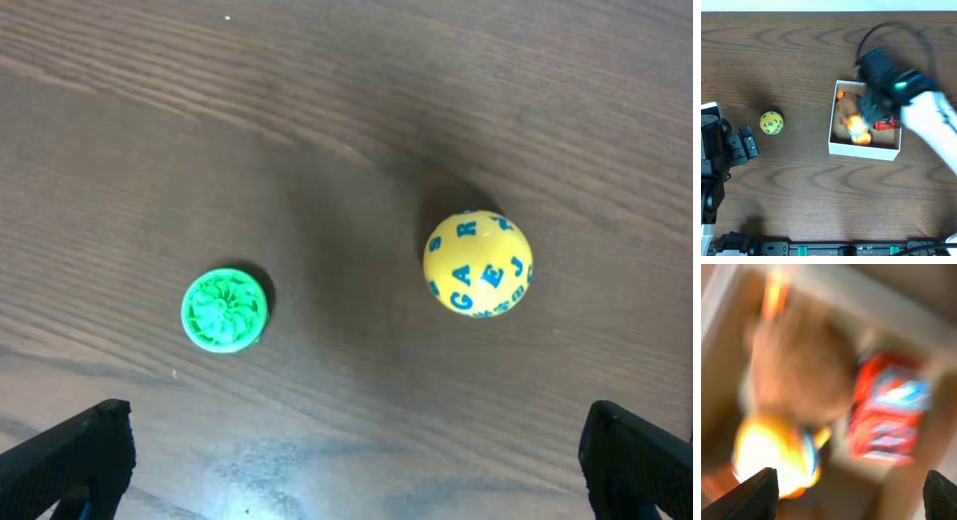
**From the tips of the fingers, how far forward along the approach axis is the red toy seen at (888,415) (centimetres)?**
~9.4 cm.

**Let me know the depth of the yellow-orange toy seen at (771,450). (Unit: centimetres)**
~18.5 cm.

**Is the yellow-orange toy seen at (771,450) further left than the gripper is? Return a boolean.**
True

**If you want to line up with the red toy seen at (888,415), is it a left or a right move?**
Right.

